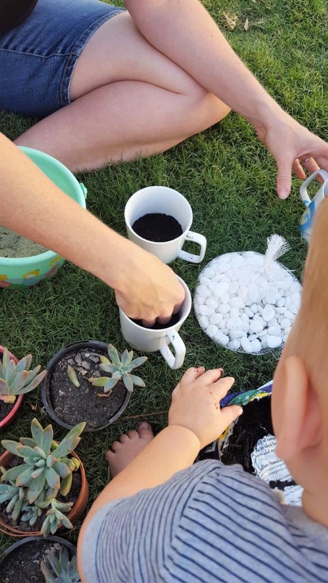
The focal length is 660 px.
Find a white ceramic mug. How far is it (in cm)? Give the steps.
Position in the image: (160, 335)
Edges: (126, 341), (187, 316)
Apparent size = √((187 − 126)² + (341 − 316)²) = 66 px
Real size ≈ 8.6 cm
Depth = focal length × real size ÷ apparent size = 660 × 8.6 ÷ 66 = 86.0 cm
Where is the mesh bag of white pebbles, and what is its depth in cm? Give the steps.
Position in the image: (249, 299)
Edges: (220, 343), (285, 239)
Apparent size = √((285 − 220)² + (343 − 239)²) = 123 px
Real size ≈ 18.4 cm
Depth = focal length × real size ÷ apparent size = 660 × 18.4 ÷ 123 = 98.7 cm
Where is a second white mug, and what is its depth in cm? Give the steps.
Position in the image: (165, 208)
Edges: (137, 192), (198, 262)
Apparent size = √((198 − 137)² + (262 − 192)²) = 93 px
Real size ≈ 13.4 cm
Depth = focal length × real size ÷ apparent size = 660 × 13.4 ÷ 93 = 95.1 cm
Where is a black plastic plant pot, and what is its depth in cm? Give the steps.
Position in the image: (83, 390)
Edges: (57, 353), (106, 426)
Apparent size = √((106 − 57)² + (426 − 353)²) = 88 px
Real size ≈ 11.8 cm
Depth = focal length × real size ÷ apparent size = 660 × 11.8 ÷ 88 = 88.5 cm
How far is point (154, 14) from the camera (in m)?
0.98
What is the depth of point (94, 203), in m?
1.06
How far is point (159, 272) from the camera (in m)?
0.77
